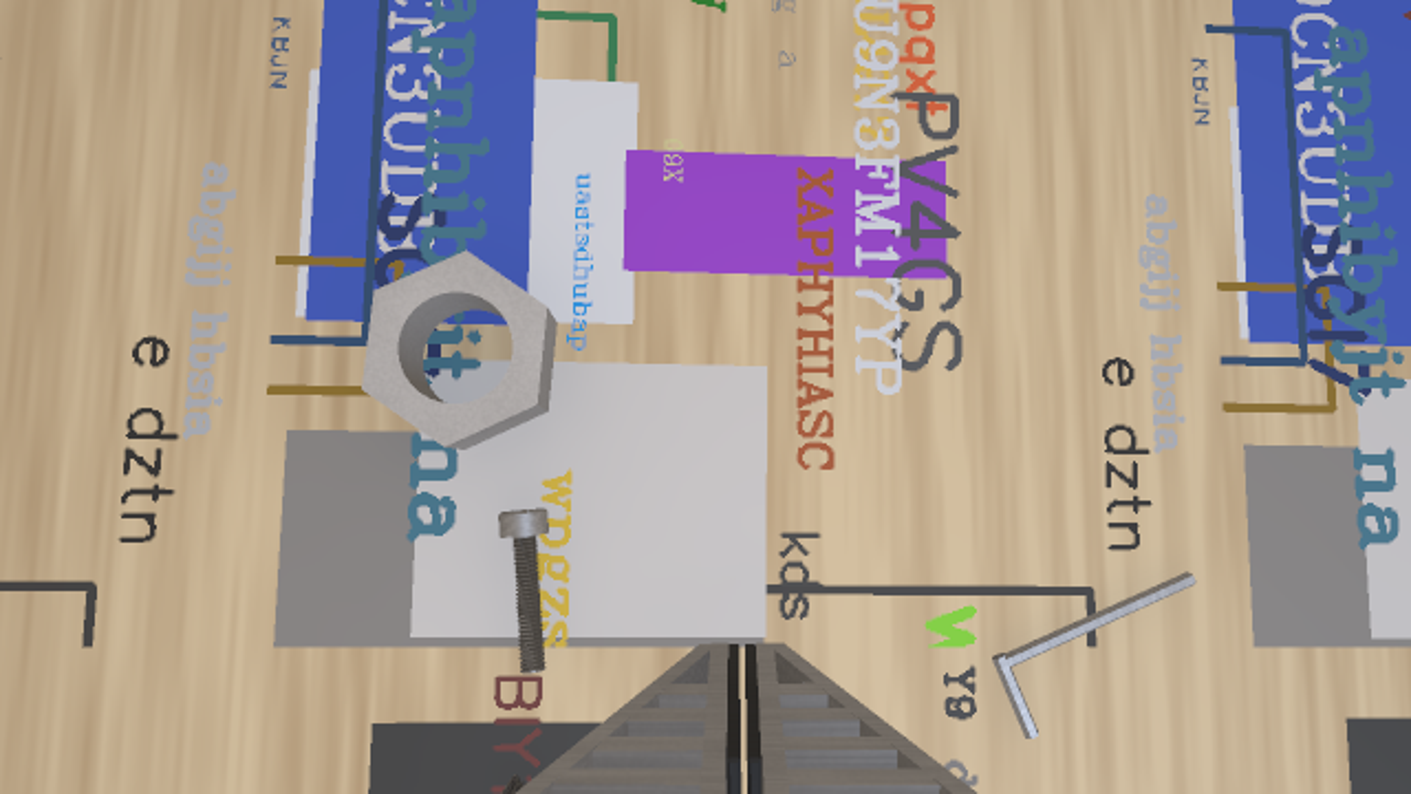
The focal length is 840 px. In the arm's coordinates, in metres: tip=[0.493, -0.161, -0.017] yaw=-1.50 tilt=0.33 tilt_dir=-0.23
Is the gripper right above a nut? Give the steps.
Nut: at (411, 331)
Spot straight below the gripper: (725, 650)
Error right in the image ≈ -0.060 m
Error up in the image ≈ 0.063 m
Image right, in the arm's axes = (cos(yaw), sin(yaw)) = (cos(-1.50), sin(-1.50)) = (0.071, -0.997)
Image up, in the arm's axes = (-sin(yaw), cos(yaw)) = (0.997, 0.071)
Move = error right × image right + error up × image up = -0.060 × (0.071, -0.997) + 0.063 × (0.997, 0.071) = (0.059, 0.064) m
Target = tip + move = (0.493, -0.161) + (0.059, 0.064) = (0.552, -0.097) m
Distance to move = √(0.059² + 0.064²) = 0.087 m
Lined up (within 0.02 m)? 0.087 ≥ 0.02, so no
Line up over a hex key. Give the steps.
Hex key: at (1070, 634)
Spot straight below the gripper: (725, 650)
Error right in the image ≈ 0.071 m
Error up in the image ≈ 0.002 m
Image right, in the arm's axes = (cos(yaw), sin(yaw)) = (cos(-1.50), sin(-1.50)) = (0.071, -0.997)
Image up, in the arm's axes = (-sin(yaw), cos(yaw)) = (0.997, 0.071)
Move = error right × image right + error up × image up = 0.071 × (0.071, -0.997) + 0.002 × (0.997, 0.071) = (0.007, -0.071) m
Target = tip + move = (0.493, -0.161) + (0.007, -0.071) = (0.500, -0.232) m
Distance to move = √(0.007² + (-0.071)²) = 0.071 m
Lined up before the move (within 0.02 m)? 0.071 ≥ 0.02, so no
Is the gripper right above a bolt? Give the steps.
Bolt: at (528, 581)
Spot straight below the gripper: (725, 650)
Error right in the image ≈ -0.038 m
Error up in the image ≈ 0.016 m
Image right, in the arm's axes = (cos(yaw), sin(yaw)) = (cos(-1.50), sin(-1.50)) = (0.071, -0.997)
Image up, in the arm's axes = (-sin(yaw), cos(yaw)) = (0.997, 0.071)
Move = error right × image right + error up × image up = -0.038 × (0.071, -0.997) + 0.016 × (0.997, 0.071) = (0.013, 0.039) m
Target = tip + move = (0.493, -0.161) + (0.013, 0.039) = (0.506, -0.122) m
Distance to move = √(0.013² + 0.039²) = 0.041 m
Lined up (within 0.02 m)? 0.041 ≥ 0.02, so no
